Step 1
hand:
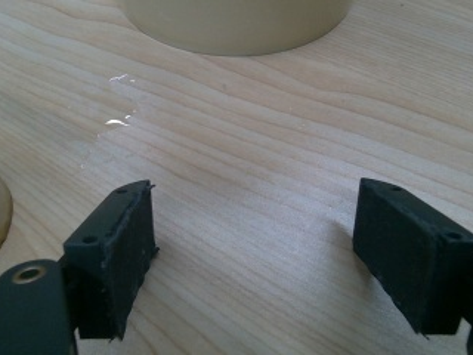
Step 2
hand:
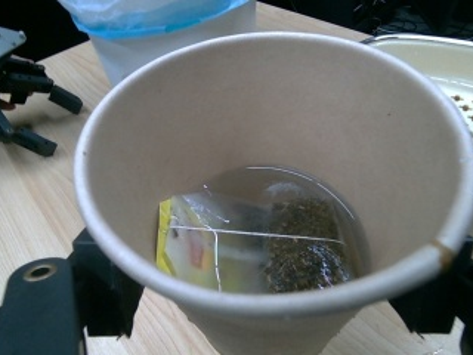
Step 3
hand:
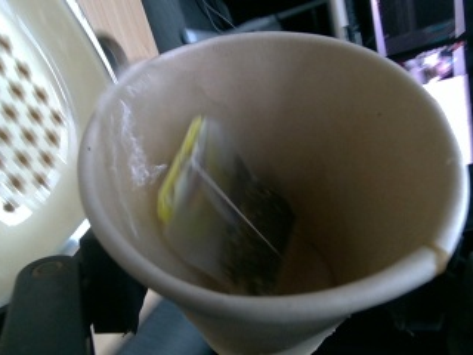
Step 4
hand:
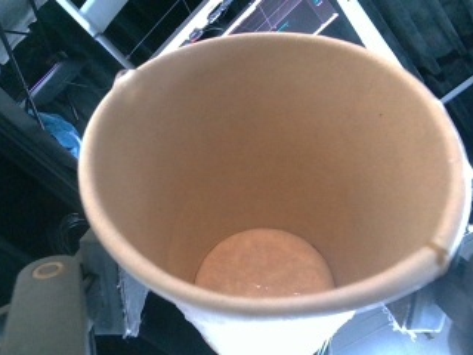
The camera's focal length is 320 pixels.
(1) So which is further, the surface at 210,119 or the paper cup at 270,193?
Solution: the paper cup at 270,193
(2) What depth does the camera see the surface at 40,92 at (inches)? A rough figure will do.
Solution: approx. 62 inches
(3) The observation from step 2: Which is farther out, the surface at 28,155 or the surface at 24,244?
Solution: the surface at 28,155
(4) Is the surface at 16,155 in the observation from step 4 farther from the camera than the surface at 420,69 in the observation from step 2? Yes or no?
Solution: yes
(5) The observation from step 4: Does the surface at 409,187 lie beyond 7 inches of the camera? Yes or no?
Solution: no
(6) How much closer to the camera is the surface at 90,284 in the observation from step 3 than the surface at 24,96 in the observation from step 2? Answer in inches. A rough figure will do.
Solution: 13 inches
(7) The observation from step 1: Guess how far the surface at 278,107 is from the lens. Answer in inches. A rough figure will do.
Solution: approx. 5 inches
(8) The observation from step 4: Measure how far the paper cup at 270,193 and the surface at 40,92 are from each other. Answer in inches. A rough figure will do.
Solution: approx. 71 inches
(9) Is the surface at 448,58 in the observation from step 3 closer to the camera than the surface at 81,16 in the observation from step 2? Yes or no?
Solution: no
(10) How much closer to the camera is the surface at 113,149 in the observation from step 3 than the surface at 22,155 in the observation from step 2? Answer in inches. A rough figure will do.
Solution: 12 inches
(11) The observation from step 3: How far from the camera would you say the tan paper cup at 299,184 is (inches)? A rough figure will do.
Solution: approx. 5 inches
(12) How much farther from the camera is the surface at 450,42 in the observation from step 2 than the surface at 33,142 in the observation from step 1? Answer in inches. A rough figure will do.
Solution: 4 inches
